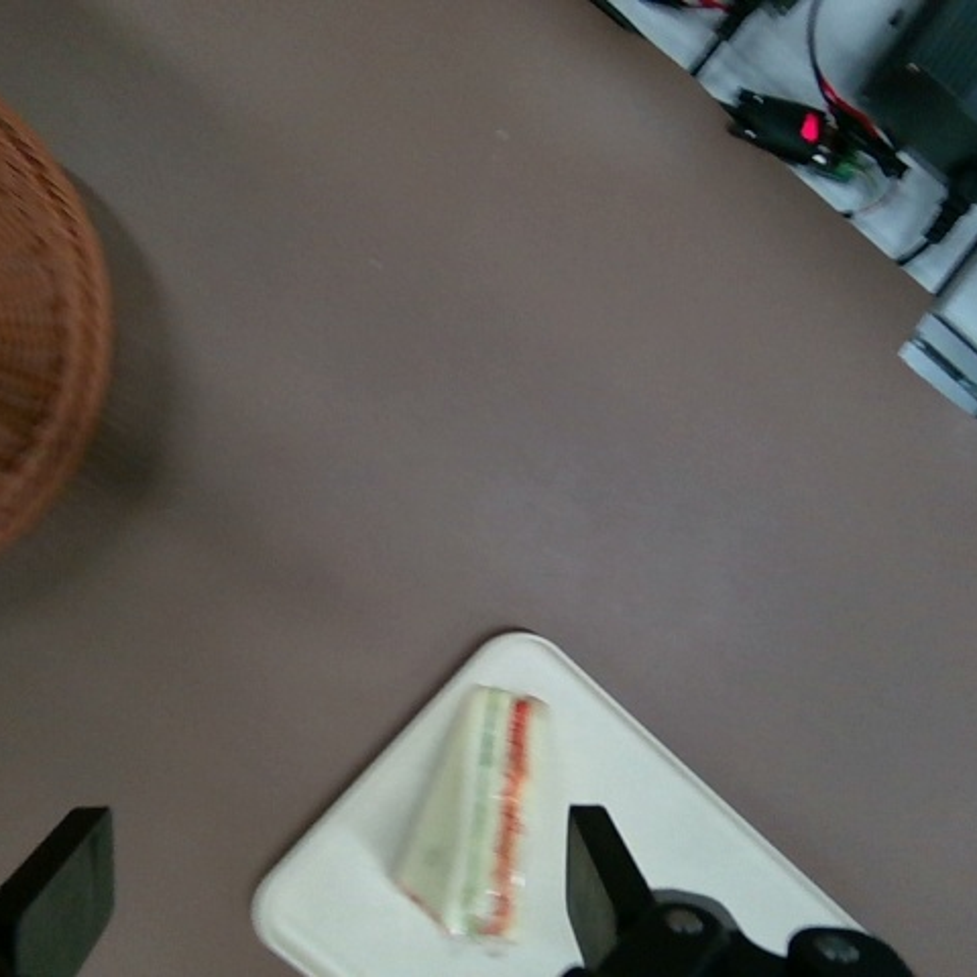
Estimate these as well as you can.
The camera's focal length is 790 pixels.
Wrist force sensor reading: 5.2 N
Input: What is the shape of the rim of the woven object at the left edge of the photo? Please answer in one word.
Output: Round
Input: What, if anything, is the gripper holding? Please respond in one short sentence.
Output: The gripper is not holding anything between its open jaws.
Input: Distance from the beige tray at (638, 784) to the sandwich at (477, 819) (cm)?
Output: 13.0
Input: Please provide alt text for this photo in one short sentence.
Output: A robot gripper is open above a brown surface, near a pale tray bearing a wrapped, wedge-shaped item, with a wicker basket and electronics at the edges.
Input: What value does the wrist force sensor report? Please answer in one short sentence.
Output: The wrist force sensor reports 5.2 N.
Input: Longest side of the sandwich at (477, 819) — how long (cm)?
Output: 14.2
